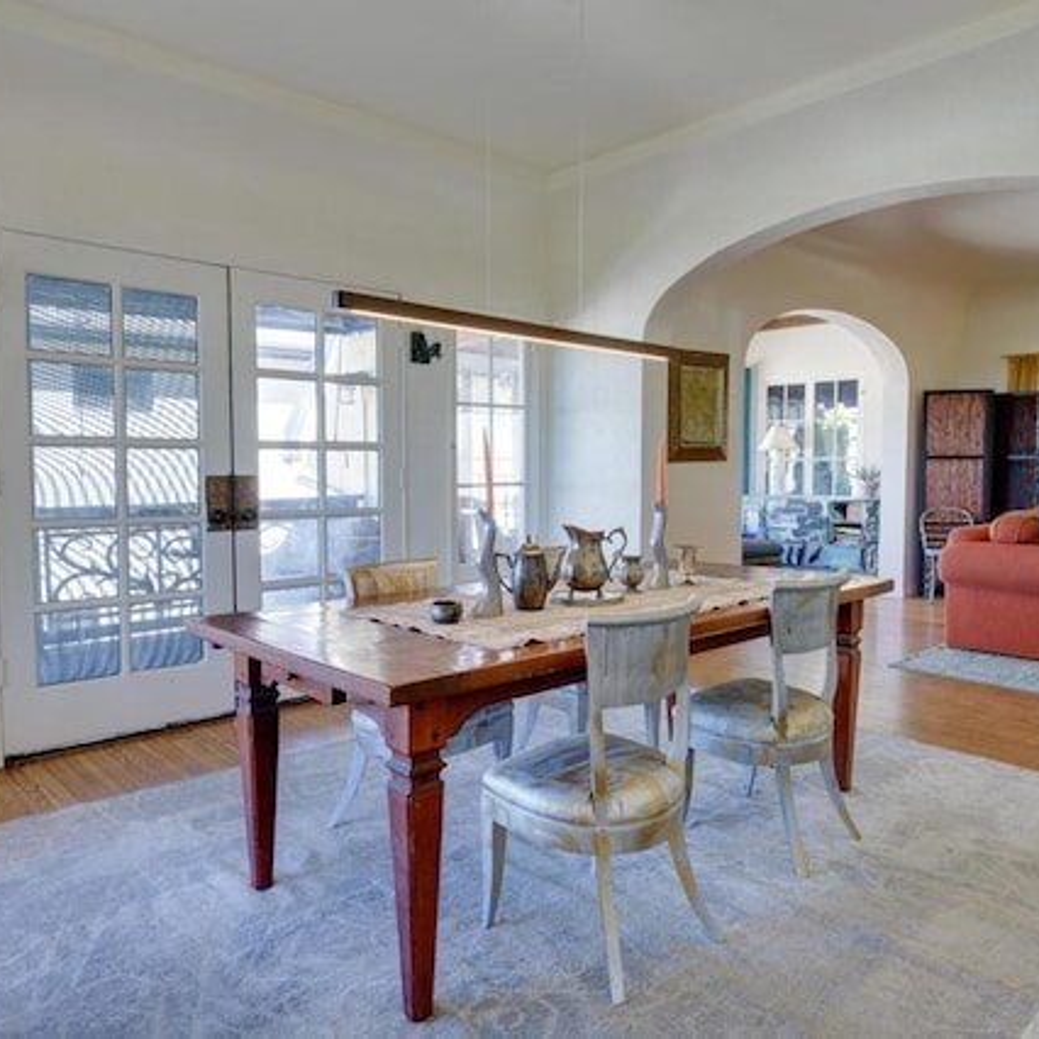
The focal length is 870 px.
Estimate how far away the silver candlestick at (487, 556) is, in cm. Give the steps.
Endpoints: (487, 509), (486, 618)
True span ≈ 31.1 cm
Span in pixels = √((487 − 486)² + (618 − 509)²) = 109 px
Depth = focal length × true span / span in pixels = 870 × 31.1 / 109 = 248.2 cm
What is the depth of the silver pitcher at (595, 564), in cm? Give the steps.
Endpoints: (596, 529), (596, 595)
True span ≈ 21.0 cm
Span in pixels = 595 − 529 = 66 px
Depth = focal length × true span / span in pixels = 870 × 21.0 / 66 = 276.8 cm
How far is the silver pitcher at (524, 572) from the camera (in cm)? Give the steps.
Endpoints: (528, 541), (528, 611)
True span ≈ 20.9 cm
Span in pixels = 611 − 541 = 70 px
Depth = focal length × true span / span in pixels = 870 × 20.9 / 70 = 259.8 cm
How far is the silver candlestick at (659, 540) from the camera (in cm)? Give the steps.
Endpoints: (659, 503), (659, 588)
True span ≈ 29.5 cm
Span in pixels = 588 − 503 = 85 px
Depth = focal length × true span / span in pixels = 870 × 29.5 / 85 = 301.9 cm
